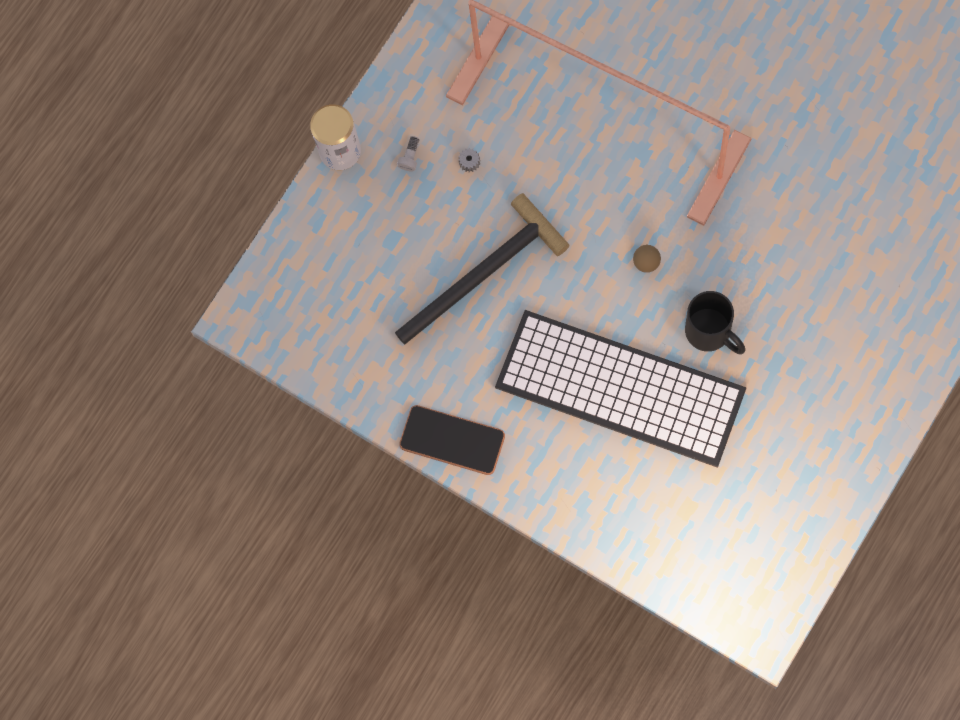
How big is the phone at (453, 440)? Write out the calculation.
Actual size ≈ 14.9 cm
Opposite edges: (405, 426), (499, 453)
Size in pixels = √((499 - 405)² + (453 - 426)²) = 98 px
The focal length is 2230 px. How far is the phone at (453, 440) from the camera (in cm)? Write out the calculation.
Depth = focal length · actual size / size in pixels = 2230 · 14.9 / 98 = 339.1 cm
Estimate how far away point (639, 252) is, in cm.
341.1
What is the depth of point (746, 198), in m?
3.46
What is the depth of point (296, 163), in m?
4.38
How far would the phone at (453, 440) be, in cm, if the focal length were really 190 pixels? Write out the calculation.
Depth = focal length · actual size / size in pixels = 190 · 14.9 / 98 = 28.9 cm
